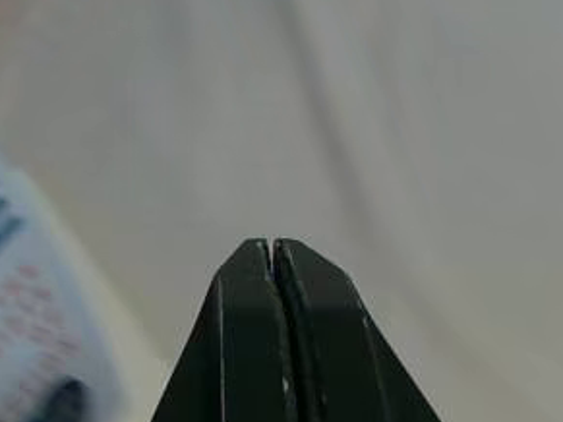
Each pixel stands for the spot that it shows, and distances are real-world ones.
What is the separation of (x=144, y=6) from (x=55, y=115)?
0.116m

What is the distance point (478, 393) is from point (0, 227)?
0.245 meters

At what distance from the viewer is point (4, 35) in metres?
0.527

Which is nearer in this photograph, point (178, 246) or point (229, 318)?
point (229, 318)

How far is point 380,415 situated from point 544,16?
1.765 feet

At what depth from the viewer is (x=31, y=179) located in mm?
450

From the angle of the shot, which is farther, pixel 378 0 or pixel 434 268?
pixel 378 0

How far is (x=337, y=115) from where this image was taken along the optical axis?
487 mm

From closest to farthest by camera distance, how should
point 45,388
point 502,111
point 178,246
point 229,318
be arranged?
1. point 229,318
2. point 45,388
3. point 178,246
4. point 502,111

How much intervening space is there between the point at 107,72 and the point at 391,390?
461 mm

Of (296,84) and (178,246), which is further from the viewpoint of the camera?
(296,84)

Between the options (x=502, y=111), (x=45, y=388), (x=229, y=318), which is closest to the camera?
(x=229, y=318)

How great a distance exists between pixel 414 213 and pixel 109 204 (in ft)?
0.568

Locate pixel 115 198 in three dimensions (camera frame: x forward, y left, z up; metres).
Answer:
(0.443, 0.097, 0.007)

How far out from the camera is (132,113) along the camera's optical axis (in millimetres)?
486

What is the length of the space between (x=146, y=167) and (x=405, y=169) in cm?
15.3

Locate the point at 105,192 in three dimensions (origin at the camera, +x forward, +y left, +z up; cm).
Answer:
(44.6, 10.3, 1.1)

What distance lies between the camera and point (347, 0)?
555mm

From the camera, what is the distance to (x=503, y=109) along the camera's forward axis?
0.501 m

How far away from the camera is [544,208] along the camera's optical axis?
0.457m

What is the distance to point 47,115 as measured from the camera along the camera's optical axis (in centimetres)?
48.3

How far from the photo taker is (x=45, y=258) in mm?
358

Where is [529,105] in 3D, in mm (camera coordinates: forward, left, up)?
(506, -155, 67)
